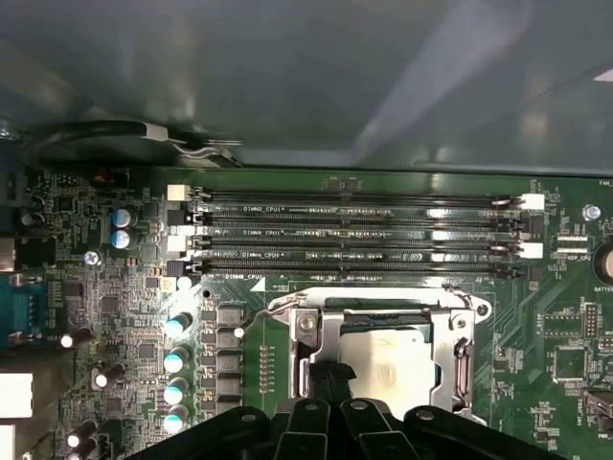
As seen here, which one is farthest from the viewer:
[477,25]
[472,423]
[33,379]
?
[33,379]

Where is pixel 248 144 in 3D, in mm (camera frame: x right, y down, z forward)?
(-22, -36, 150)

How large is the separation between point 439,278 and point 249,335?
0.090 meters

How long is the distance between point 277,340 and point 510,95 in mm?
132

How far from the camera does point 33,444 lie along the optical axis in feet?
0.496

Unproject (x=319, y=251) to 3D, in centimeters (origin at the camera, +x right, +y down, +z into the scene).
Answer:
(0.7, 0.8, 17.1)

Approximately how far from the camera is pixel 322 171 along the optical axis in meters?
0.170

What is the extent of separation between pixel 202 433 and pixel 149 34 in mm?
92

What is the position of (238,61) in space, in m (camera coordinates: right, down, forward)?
(-0.014, -0.036, 0.078)

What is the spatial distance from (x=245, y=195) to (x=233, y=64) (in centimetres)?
9.0

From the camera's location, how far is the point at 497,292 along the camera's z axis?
0.580ft

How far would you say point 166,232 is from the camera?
6.01 inches

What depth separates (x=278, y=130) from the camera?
5.13 inches

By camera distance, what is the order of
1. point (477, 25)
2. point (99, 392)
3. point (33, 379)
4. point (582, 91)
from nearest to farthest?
point (477, 25) → point (582, 91) → point (33, 379) → point (99, 392)

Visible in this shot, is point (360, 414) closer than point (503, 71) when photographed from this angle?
No

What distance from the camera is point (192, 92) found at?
9.6cm

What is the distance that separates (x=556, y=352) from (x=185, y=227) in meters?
0.180

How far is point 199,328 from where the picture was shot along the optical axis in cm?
17.0

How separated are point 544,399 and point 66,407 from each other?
22.0 centimetres

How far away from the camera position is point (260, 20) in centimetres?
6.3

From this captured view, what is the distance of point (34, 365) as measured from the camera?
143mm

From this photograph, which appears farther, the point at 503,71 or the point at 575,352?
the point at 575,352
